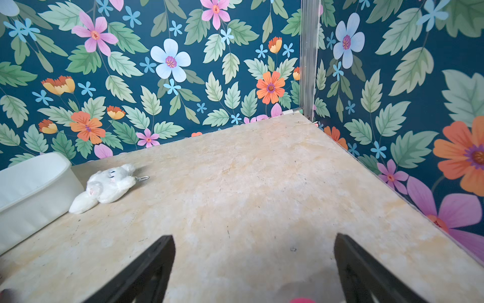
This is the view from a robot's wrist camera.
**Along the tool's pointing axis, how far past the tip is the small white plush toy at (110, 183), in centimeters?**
Approximately 17.8 centimeters

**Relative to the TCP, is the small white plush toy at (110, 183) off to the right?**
No

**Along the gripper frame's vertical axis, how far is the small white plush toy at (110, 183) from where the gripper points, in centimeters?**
9.8 centimeters down

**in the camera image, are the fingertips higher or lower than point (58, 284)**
Higher

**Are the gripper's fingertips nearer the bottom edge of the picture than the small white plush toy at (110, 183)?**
Yes

